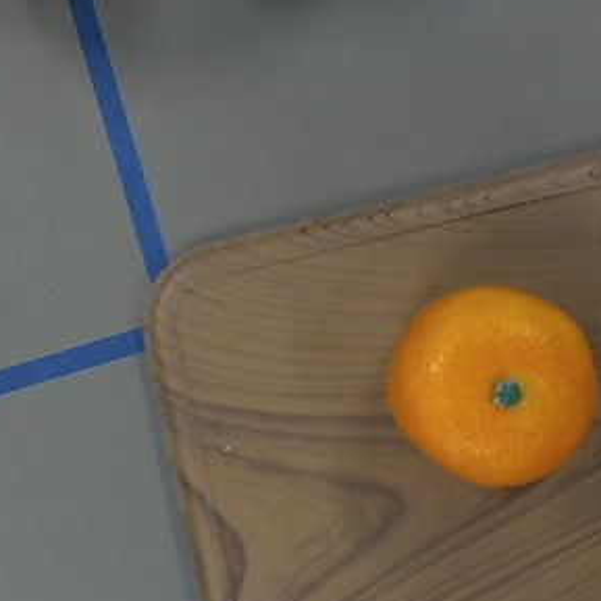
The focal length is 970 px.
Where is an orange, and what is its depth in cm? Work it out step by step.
Position in the image: (489, 373)
Endpoints: (399, 337), (587, 431)
Size in the image = sqrt((587 - 399)**2 + (431 - 337)**2) = 210 px
True size ~ 6.0 cm
Distance = focal length * true size / size in the image = 970 * 6.0 / 210 = 27.7 cm
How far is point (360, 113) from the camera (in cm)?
30.9
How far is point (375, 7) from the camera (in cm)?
31.1
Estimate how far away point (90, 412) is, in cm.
30.6
